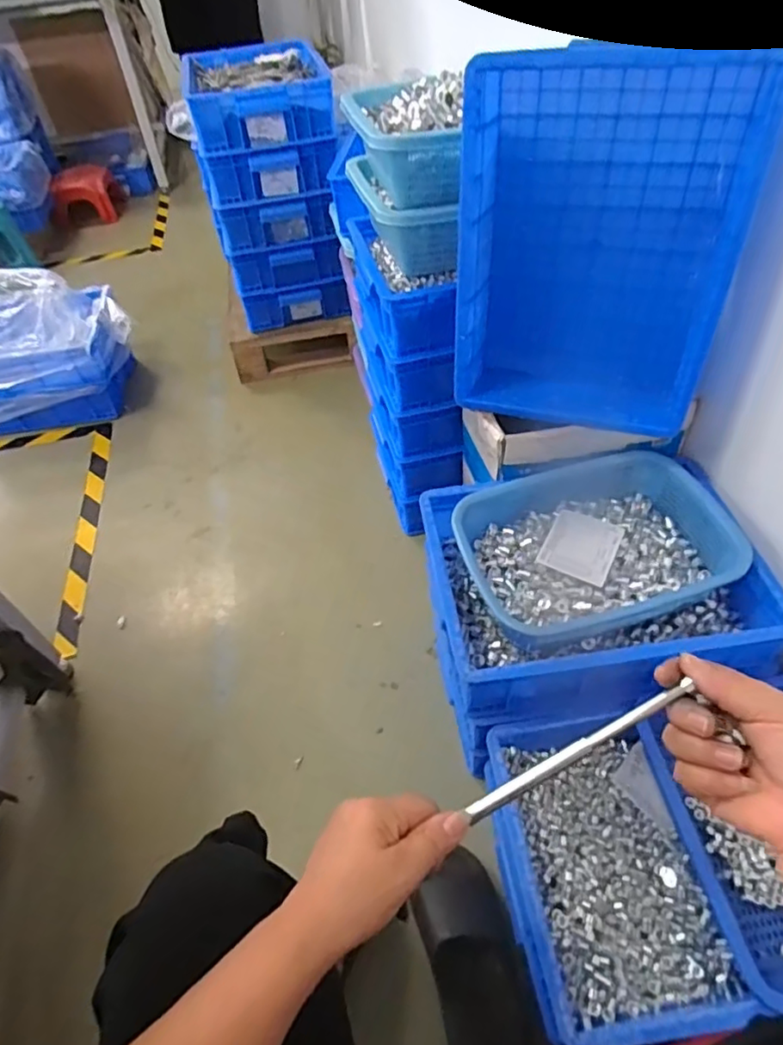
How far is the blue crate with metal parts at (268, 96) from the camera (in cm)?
136.8
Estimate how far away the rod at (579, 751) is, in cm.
39.0
